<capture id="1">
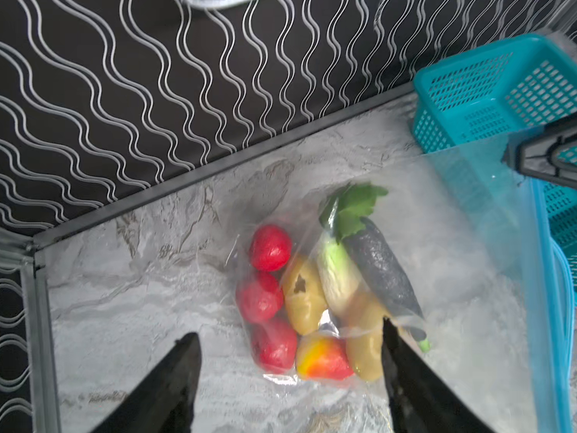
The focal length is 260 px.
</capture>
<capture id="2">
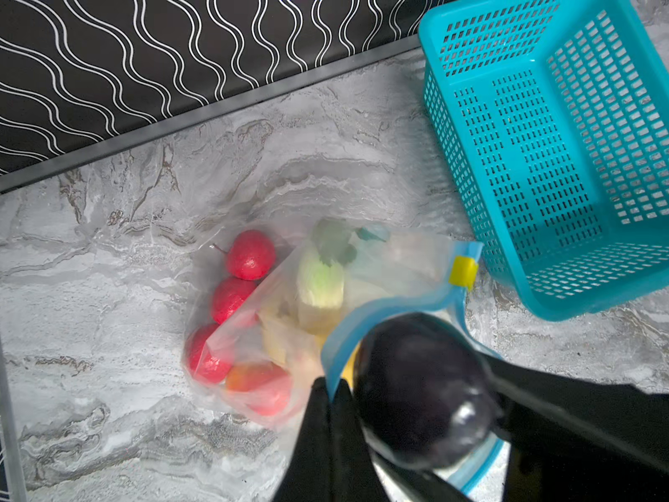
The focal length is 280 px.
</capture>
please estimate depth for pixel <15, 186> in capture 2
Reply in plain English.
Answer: Close to 40.0cm.
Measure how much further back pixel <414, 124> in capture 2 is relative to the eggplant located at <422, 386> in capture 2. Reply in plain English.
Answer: Something like 33.6cm.
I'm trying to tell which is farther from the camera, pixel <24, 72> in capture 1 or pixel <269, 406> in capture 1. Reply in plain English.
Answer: Pixel <269, 406> in capture 1 lies farther out.
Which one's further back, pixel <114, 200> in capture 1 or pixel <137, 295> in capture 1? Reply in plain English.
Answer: I'd go with pixel <114, 200> in capture 1.
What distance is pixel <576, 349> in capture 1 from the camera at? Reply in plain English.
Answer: Roughly 36.0cm from the viewpoint.
